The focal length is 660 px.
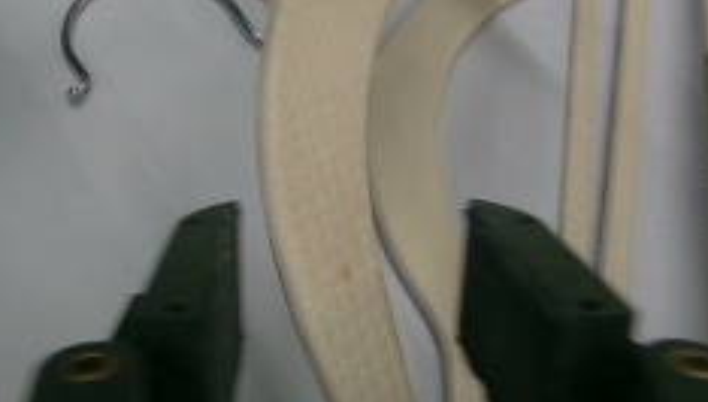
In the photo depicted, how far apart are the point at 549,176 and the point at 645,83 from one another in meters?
0.05

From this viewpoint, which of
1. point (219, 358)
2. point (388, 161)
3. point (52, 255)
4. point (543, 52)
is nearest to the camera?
point (219, 358)

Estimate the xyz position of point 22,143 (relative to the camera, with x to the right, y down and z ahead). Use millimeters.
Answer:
(-78, -14, 148)

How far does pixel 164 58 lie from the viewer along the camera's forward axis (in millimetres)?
168

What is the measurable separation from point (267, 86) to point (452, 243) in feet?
0.25

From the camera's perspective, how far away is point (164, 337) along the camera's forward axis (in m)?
0.07

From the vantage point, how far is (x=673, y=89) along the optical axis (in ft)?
0.63

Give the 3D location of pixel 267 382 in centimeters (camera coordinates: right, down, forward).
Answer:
(-1.8, 3.7, 13.1)

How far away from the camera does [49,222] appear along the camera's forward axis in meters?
0.14

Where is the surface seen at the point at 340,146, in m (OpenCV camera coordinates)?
(-0.002, -0.008, 0.093)

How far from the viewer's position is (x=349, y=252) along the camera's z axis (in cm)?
8.9

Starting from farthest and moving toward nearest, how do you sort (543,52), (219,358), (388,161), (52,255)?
(543,52)
(388,161)
(52,255)
(219,358)

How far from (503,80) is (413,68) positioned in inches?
1.01

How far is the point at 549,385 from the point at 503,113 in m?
0.12

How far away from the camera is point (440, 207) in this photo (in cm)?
15.8

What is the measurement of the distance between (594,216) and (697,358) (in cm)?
10.0

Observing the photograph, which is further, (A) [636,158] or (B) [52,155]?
(A) [636,158]

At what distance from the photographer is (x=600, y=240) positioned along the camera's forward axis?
0.536 feet

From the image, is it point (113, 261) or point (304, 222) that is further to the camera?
point (113, 261)

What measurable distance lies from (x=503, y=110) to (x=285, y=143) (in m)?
0.10

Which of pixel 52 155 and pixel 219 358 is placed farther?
pixel 52 155

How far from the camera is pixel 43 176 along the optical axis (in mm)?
145

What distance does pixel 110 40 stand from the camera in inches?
6.62
